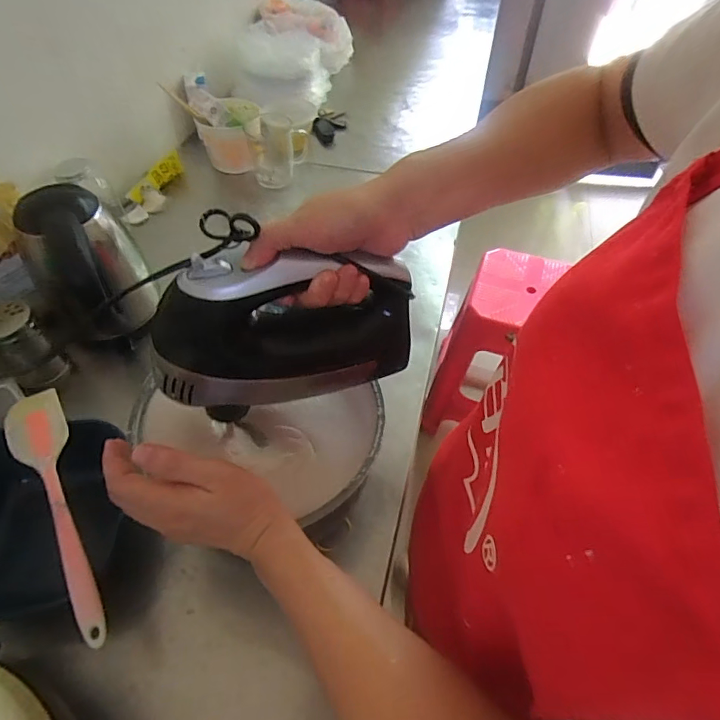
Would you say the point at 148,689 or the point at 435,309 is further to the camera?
the point at 435,309

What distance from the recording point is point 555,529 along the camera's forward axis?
0.181 meters

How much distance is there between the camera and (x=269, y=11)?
1155 millimetres

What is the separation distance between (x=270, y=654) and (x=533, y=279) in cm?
104.0

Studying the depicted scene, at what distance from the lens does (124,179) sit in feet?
3.192

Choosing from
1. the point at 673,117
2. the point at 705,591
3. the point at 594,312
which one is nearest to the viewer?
the point at 705,591

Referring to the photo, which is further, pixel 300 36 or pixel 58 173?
pixel 300 36

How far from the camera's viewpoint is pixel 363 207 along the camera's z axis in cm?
31.3

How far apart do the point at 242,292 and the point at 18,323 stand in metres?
0.396

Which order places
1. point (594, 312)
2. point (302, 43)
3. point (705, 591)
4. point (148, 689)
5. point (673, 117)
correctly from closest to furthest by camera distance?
point (705, 591) < point (594, 312) < point (673, 117) < point (148, 689) < point (302, 43)

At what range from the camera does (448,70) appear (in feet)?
5.546

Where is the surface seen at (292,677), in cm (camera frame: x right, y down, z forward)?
(-6.1, 28.9, 42.6)

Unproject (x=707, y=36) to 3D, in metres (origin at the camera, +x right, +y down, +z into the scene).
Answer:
(0.186, -0.173, 0.249)

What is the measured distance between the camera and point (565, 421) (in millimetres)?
204

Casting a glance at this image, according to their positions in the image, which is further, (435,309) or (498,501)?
(435,309)

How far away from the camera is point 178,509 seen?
315 millimetres

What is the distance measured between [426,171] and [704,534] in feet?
0.898

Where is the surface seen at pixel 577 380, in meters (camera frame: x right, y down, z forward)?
(0.098, 0.009, 0.210)

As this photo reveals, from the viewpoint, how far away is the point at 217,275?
0.314 meters

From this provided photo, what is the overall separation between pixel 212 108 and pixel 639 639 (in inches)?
36.19

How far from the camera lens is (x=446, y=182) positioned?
0.335 metres

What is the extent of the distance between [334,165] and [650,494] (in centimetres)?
92.3

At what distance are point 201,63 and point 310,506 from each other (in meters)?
0.960
